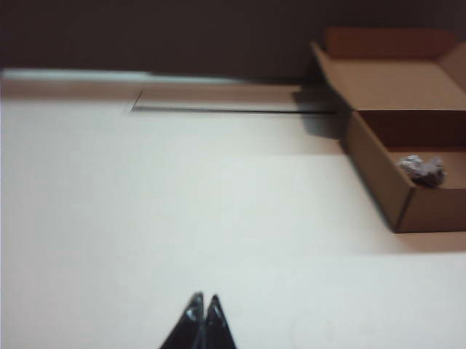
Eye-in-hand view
**Question:** need to line the fingers up with the paper balls near (422, 169), which way, left or right?
**Answer:** right

**Question:** How far forward until the jaws are level with the paper balls near (422, 169)? [mm] Just the number.
**Answer:** 316

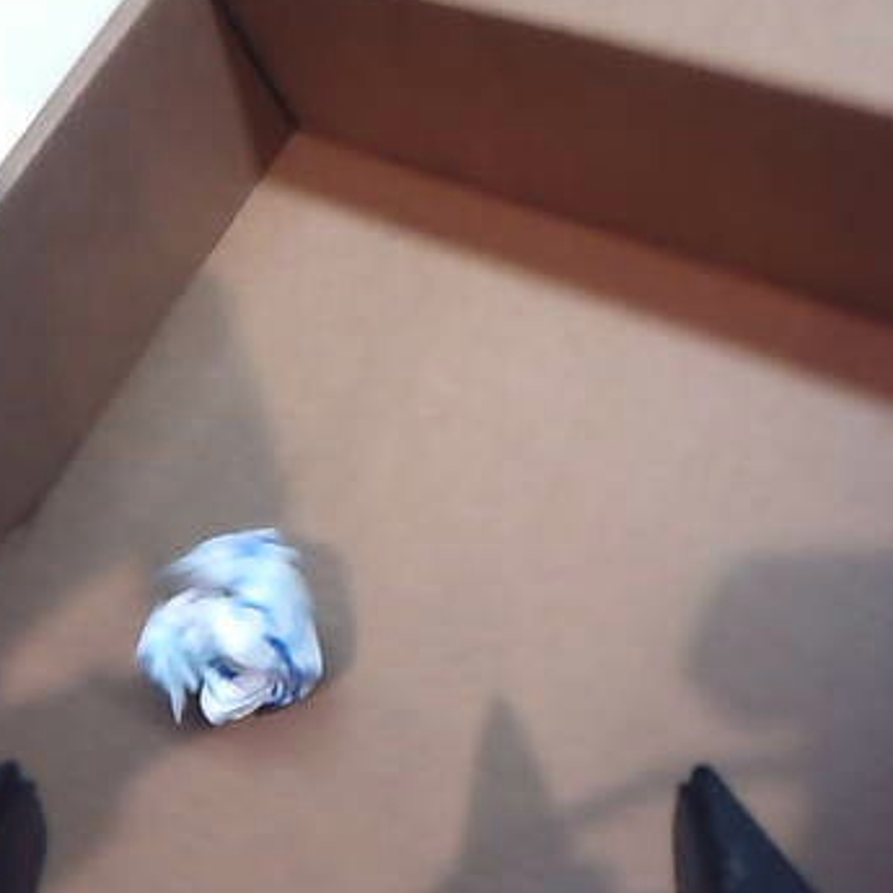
**Question:** need to line the fingers up with the paper balls near (231, 627), which way, left or right?
**Answer:** left

**Question:** How far forward until the jaws are level with the paper balls near (231, 627)? [mm] Just the number.
**Answer:** 97

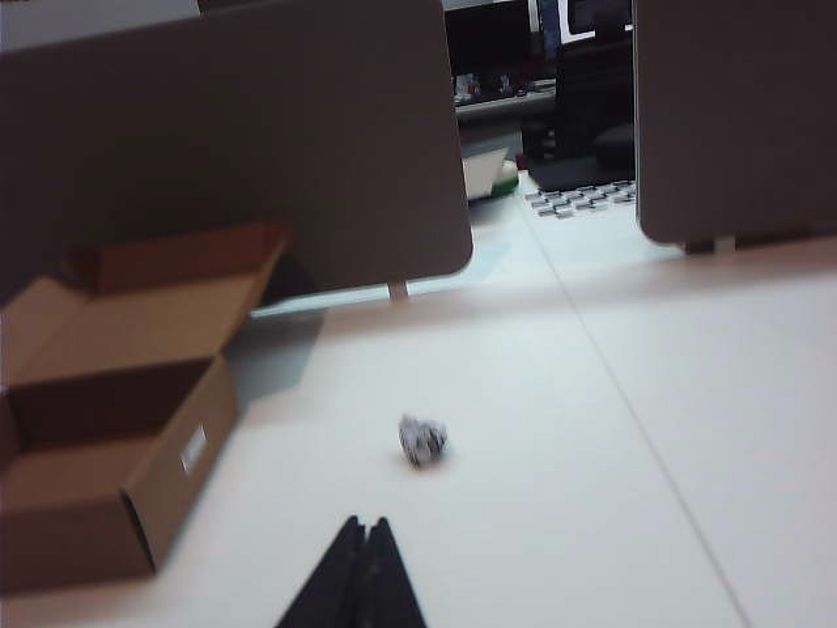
**Question:** How far forward until the jaws are level with the paper ball? [mm] Just the number.
**Answer:** 254

